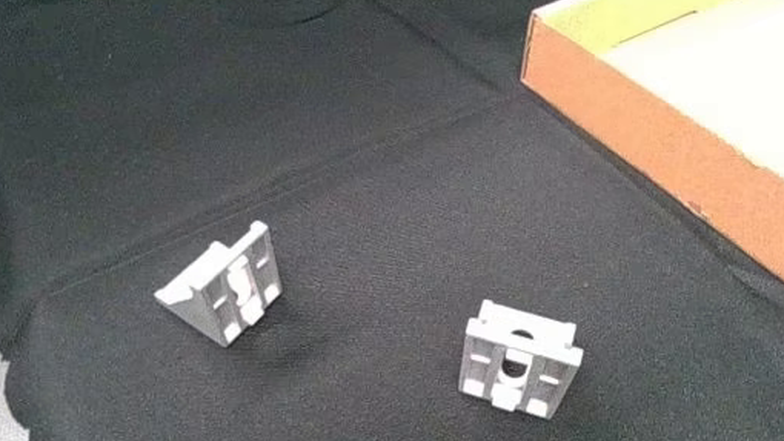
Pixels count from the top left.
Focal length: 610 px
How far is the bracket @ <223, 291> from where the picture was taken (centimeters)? 21 cm
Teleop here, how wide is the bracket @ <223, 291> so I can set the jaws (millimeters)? 44 mm
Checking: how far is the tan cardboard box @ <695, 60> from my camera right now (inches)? 13 in
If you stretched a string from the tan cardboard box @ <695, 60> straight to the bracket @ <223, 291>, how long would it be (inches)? 12 in
